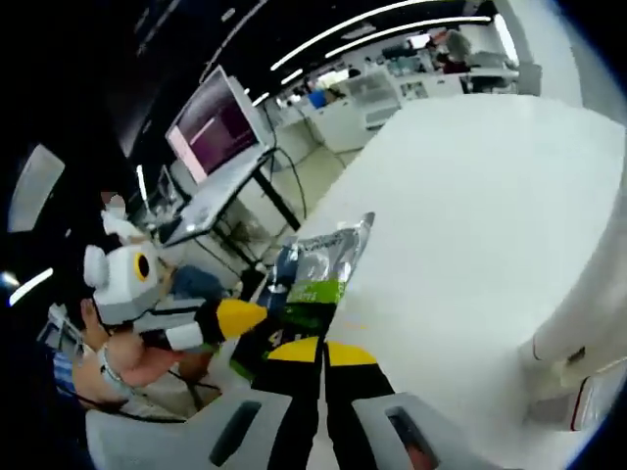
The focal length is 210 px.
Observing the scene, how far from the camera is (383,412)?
0.05 meters

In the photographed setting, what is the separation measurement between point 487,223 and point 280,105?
4.52 m

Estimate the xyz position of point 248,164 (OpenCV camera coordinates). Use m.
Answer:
(-0.166, -0.174, 0.402)

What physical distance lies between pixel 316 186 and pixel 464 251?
7.825 feet

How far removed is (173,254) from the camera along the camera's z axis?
1.21m

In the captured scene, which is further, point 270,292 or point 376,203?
point 376,203

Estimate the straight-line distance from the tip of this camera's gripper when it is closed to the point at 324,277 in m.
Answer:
0.04

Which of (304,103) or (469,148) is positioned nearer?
(469,148)

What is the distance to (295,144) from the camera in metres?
3.22

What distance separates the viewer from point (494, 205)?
0.20 m

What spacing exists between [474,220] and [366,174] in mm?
248

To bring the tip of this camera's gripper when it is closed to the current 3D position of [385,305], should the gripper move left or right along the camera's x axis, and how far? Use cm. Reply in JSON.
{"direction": "right", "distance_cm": 4.9}

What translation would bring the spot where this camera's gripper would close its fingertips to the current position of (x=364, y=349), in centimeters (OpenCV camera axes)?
(2.5, 4.2, 4.7)

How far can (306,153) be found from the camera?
11.016 ft

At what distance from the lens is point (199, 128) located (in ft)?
1.40

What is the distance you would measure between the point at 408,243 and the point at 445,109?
0.61 metres

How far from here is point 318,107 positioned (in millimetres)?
2379

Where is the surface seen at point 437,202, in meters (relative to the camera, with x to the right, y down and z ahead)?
(0.154, -0.059, 0.254)

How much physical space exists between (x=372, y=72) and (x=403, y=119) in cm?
117.0

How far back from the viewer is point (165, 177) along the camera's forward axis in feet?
3.03

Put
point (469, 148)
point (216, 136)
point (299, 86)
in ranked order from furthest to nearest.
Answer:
point (299, 86), point (216, 136), point (469, 148)

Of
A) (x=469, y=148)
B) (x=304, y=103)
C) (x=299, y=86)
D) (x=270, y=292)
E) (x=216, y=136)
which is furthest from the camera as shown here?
(x=299, y=86)

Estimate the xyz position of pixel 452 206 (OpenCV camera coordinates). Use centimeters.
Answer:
(16.7, -5.1, 23.6)

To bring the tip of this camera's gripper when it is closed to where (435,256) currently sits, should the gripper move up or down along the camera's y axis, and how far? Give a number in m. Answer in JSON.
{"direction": "up", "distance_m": 0.043}

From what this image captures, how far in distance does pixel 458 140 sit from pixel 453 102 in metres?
0.42

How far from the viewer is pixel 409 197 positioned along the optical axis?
0.948 ft

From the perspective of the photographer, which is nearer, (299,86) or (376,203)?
(376,203)
